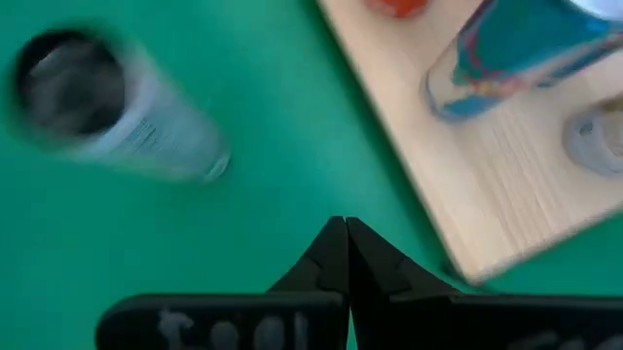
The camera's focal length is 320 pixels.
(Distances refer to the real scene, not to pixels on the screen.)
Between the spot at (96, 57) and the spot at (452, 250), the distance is 24.4 cm.
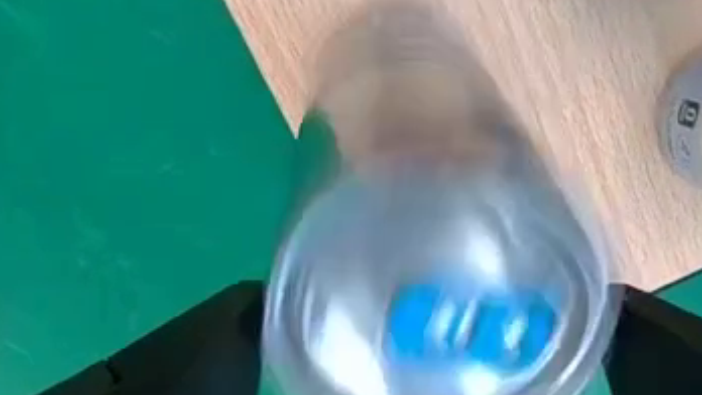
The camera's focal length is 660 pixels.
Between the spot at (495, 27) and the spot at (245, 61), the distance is 10.0 cm.
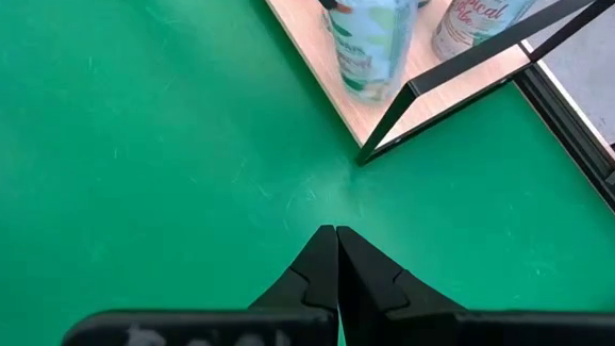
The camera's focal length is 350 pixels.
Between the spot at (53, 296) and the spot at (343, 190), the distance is 30.9 cm.
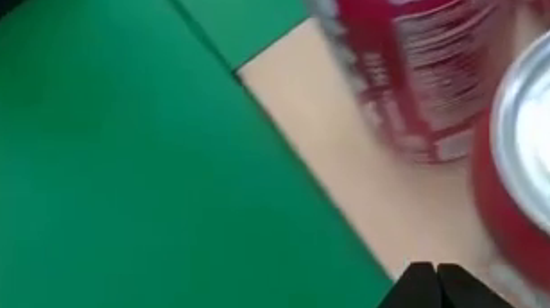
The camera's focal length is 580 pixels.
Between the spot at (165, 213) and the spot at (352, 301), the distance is 11.7 cm.
